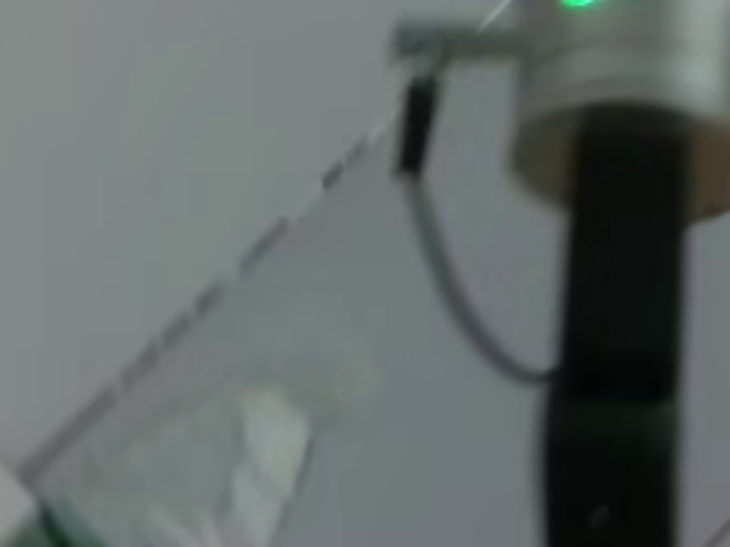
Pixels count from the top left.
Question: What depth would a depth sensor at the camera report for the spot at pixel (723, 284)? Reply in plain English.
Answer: The distance from the camera to the spot at pixel (723, 284) is 84.2 centimetres.

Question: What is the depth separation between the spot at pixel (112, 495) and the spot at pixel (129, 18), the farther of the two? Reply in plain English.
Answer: Relative to the spot at pixel (112, 495), the spot at pixel (129, 18) is further back by 46.4 centimetres.

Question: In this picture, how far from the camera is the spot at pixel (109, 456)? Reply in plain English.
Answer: From the look of it, the spot at pixel (109, 456) is 50.7 centimetres from the camera.

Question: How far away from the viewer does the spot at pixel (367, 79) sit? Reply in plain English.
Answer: The camera is separated from the spot at pixel (367, 79) by 105.2 centimetres.

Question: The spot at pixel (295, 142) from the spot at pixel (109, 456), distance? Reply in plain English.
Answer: The spot at pixel (295, 142) and the spot at pixel (109, 456) sit about 55.7 centimetres from each other.

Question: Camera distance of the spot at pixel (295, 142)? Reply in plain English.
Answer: The camera sees the spot at pixel (295, 142) at a depth of 104.7 centimetres.

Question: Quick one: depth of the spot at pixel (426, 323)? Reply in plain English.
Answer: The picture puts the spot at pixel (426, 323) at a depth of 94.3 centimetres.

